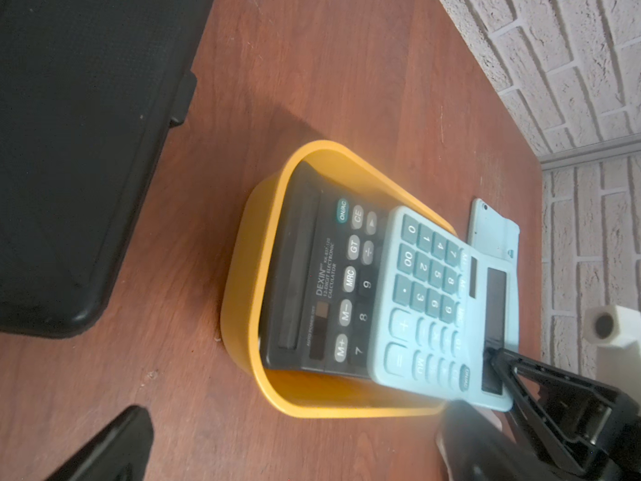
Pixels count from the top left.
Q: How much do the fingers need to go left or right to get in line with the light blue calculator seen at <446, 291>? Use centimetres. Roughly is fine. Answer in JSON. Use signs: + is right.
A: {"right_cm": 12}
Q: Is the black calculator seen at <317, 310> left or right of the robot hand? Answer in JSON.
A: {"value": "right"}
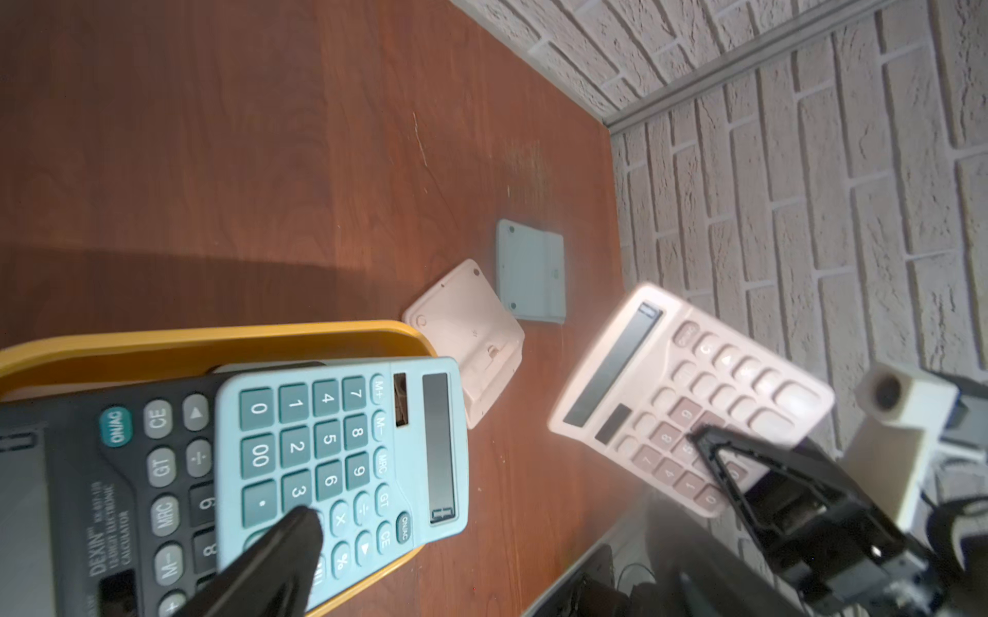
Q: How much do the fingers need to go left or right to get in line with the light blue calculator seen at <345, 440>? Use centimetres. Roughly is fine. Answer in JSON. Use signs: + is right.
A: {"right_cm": -8}
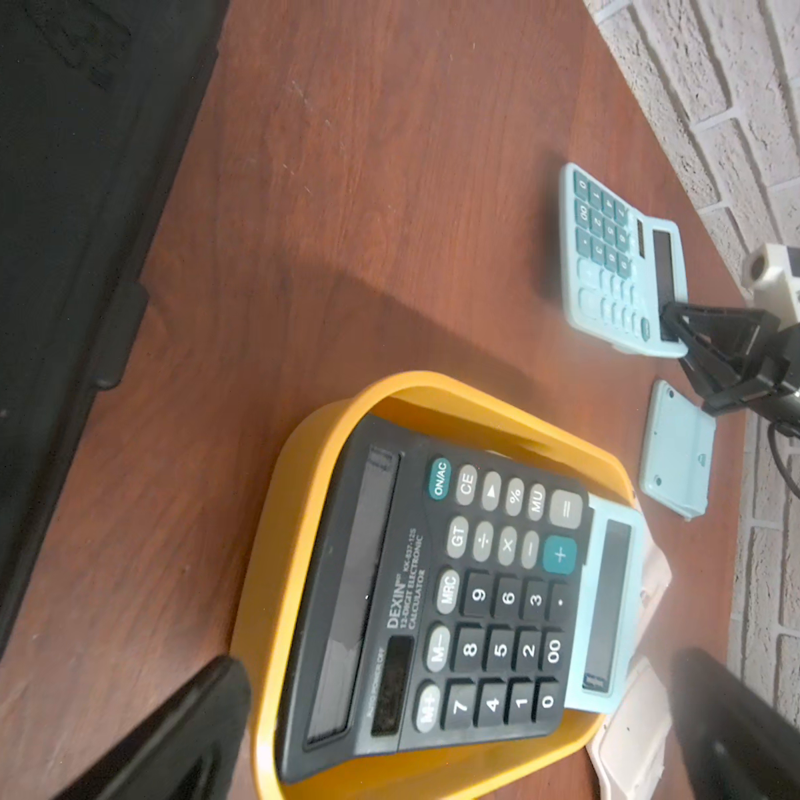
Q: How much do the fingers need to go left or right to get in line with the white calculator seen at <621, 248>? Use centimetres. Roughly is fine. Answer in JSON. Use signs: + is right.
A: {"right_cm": 13}
